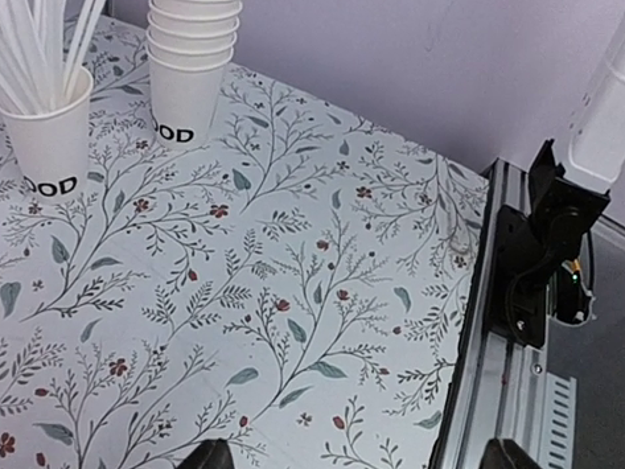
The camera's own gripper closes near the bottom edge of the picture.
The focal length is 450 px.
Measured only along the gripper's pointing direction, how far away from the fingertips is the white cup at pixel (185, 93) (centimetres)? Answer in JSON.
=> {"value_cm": 34.9}
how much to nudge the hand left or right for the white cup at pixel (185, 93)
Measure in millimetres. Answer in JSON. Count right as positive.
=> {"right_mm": -164}
